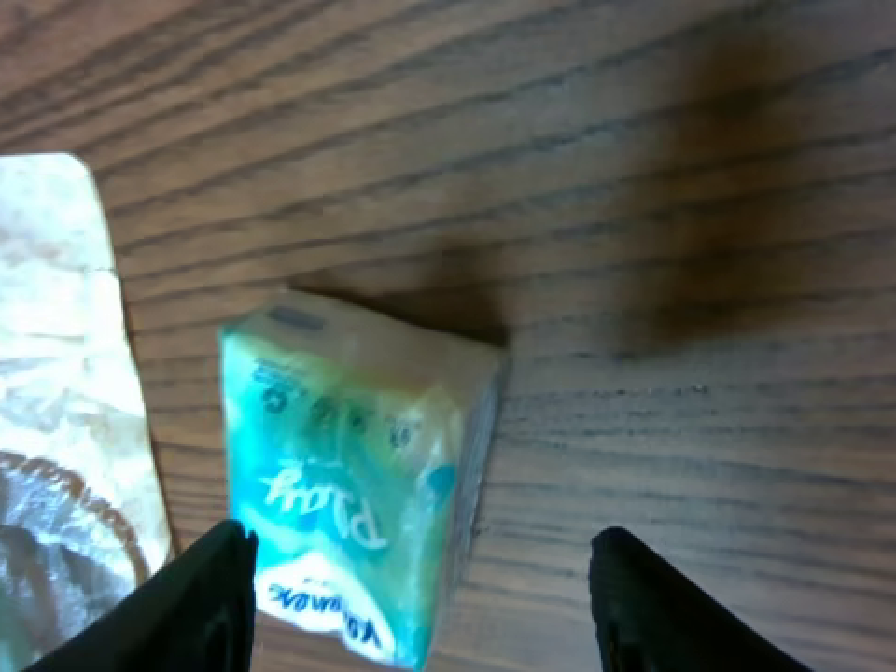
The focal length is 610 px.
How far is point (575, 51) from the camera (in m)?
0.098
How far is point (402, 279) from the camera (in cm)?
12.4
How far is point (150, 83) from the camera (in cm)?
12.5
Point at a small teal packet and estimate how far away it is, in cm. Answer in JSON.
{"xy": [357, 391], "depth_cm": 9.9}
